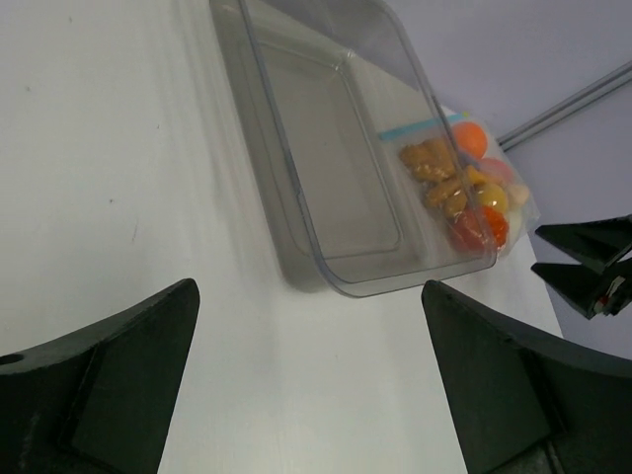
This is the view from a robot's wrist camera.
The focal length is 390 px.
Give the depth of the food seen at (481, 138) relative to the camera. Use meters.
0.657 meters from the camera.
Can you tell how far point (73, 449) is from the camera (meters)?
The camera is 0.072 meters from point (73, 449).
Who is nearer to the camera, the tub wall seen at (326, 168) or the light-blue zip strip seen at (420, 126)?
The tub wall is closer to the camera.
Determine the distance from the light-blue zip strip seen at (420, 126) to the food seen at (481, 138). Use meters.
About 0.107 meters.
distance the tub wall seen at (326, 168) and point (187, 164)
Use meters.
It's about 0.183 meters.
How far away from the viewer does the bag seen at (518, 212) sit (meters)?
Maybe 0.637 meters.
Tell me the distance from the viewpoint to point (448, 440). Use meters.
Roughly 0.435 meters.
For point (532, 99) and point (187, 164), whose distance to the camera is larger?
Looks like point (532, 99).
